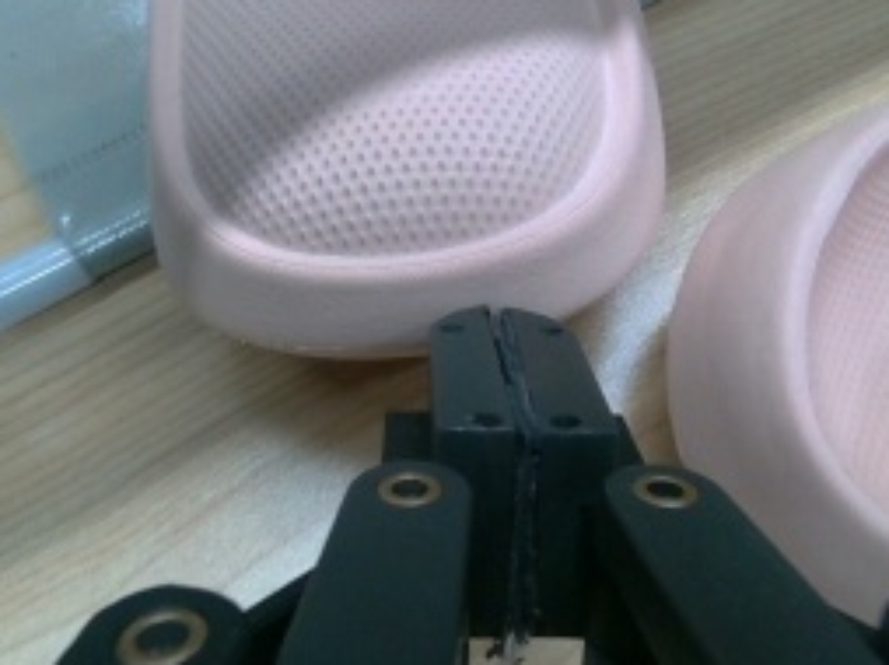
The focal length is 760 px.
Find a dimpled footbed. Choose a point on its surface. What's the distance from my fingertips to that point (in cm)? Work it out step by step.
Where the fingertips would meet: pixel (478, 352), depth: about 10.8 cm
Dimpled footbed: pixel (404, 106), depth: about 11.2 cm
Ahead = object depth - fingertip depth = 11.2 - 10.8 = 0.4 cm
Right of the fingertips: about -1.1 cm
Down from the fingertips: about -3.6 cm
Straight-line distance = sqrt(ahead^2 + right^2 + down^2) = sqrt(0.4^2 + (-1.1)^2 + (-3.6)^2) = 3.8 cm
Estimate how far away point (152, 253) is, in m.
0.153
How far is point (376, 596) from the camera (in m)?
0.061
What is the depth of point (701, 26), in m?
0.177
